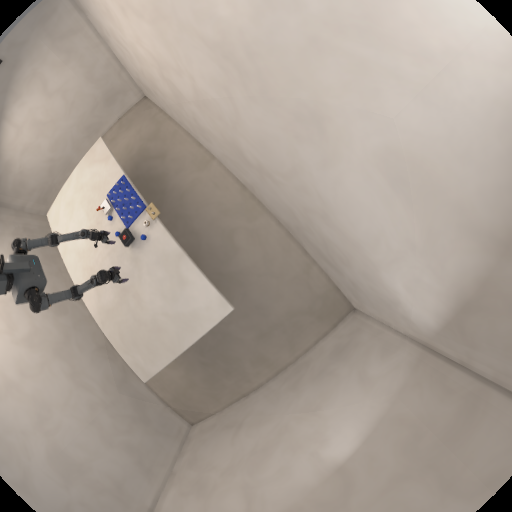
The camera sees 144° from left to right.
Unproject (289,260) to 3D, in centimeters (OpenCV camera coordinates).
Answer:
(37.3, 5.0, 224.1)

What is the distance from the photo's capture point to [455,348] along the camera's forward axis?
1.958 ft

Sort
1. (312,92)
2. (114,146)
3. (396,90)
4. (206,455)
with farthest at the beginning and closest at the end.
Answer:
1. (114,146)
2. (206,455)
3. (312,92)
4. (396,90)

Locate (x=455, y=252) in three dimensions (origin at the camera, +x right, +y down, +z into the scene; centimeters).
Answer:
(57.1, -1.0, 38.2)

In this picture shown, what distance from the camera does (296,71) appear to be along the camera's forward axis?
39.2cm

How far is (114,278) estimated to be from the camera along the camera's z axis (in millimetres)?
1074

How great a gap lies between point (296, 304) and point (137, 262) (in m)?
1.706

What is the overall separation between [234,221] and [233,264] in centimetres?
48.5

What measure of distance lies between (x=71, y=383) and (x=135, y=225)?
2.009 metres

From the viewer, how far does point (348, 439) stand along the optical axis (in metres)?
0.794

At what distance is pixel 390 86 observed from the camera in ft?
0.785

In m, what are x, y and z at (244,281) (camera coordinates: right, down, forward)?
(-0.128, 0.285, 2.256)

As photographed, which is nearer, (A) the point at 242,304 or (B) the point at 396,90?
(B) the point at 396,90

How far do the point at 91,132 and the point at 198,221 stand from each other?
2.626 m

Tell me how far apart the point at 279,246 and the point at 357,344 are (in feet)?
4.327

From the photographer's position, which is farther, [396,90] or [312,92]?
[312,92]

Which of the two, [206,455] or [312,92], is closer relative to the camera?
[312,92]

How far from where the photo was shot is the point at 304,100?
0.482 m

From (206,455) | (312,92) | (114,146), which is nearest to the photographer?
(312,92)

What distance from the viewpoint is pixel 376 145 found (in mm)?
413

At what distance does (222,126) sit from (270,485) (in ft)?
8.327

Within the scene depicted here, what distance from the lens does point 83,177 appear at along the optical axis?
1.619 meters

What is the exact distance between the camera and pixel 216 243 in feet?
7.458
